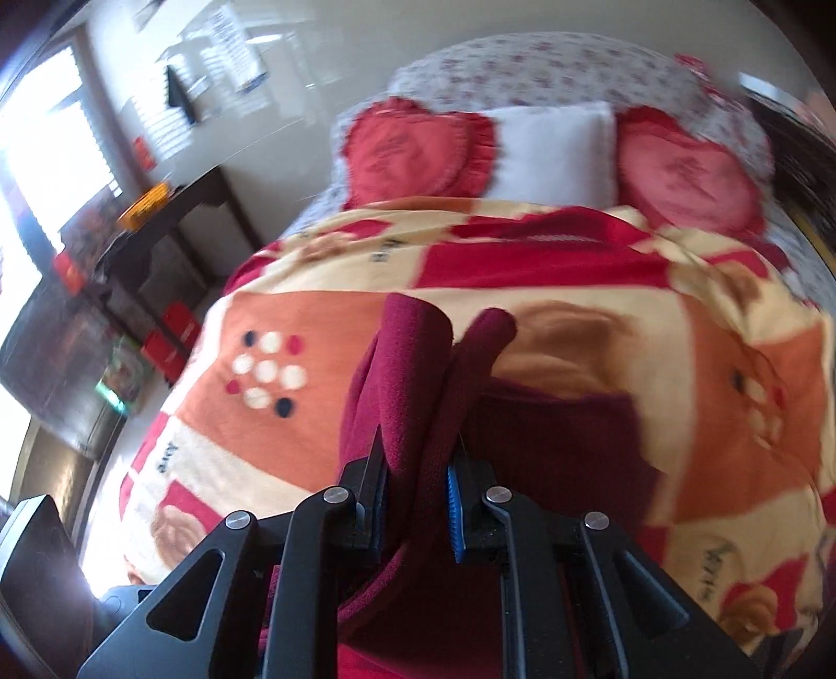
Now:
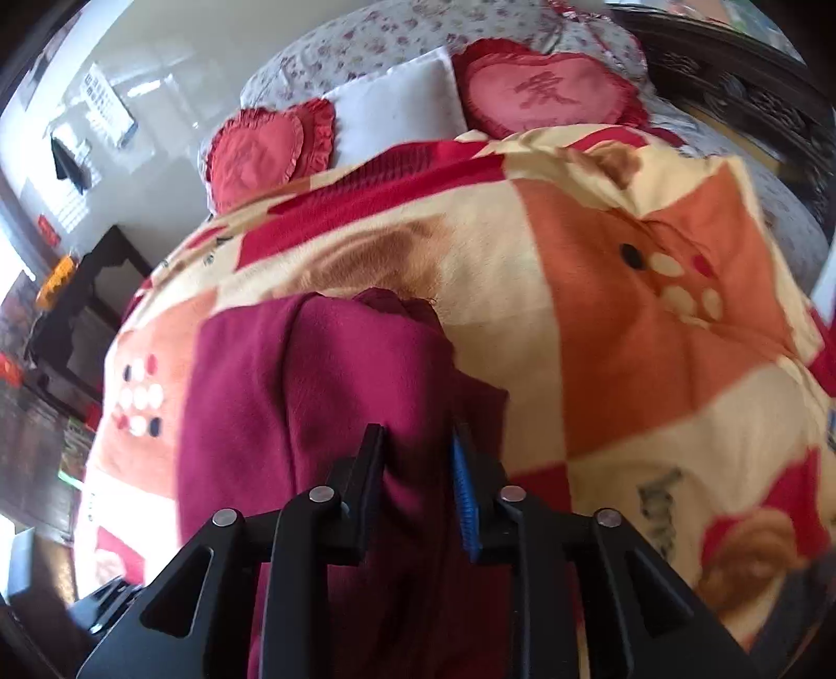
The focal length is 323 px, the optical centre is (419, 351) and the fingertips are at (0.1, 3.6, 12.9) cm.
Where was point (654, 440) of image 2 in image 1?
[723, 523]
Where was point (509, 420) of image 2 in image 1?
[651, 491]
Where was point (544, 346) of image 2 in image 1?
[683, 446]
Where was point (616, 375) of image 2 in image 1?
[715, 475]
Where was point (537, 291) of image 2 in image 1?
[689, 405]
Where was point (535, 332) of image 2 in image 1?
[680, 435]
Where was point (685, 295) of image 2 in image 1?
[761, 419]
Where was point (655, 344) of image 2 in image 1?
[740, 459]
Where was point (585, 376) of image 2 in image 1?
[699, 473]
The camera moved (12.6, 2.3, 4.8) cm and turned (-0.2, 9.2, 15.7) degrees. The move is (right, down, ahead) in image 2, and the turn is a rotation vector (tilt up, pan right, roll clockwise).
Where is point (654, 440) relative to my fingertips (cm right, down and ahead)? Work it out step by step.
Same point in image 1: (723, 523)
Lens distortion: too large to triangulate
Estimated depth ≈ 13.4 cm
Right of the camera ≈ 12.6 cm
Down from the camera ≈ 4.8 cm
Offset = (right, down, depth) − fingertips = (12.6, 4.8, 13.4) − (0.1, 3.6, 12.9) = (12.5, 1.2, 0.5) cm
If I closed now, would that point be between the fingertips? no
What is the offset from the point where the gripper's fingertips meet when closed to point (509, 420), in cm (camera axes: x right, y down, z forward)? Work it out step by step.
Same point in image 1: (651, 491)
Lens distortion: too large to triangulate
Estimated depth ≈ 17.0 cm
Right of the camera ≈ 5.0 cm
Down from the camera ≈ 3.8 cm
Offset = (right, down, depth) − fingertips = (5.0, 3.8, 17.0) − (0.1, 3.6, 12.9) = (4.9, 0.2, 4.1) cm
If I closed now, would that point be between the fingertips? no
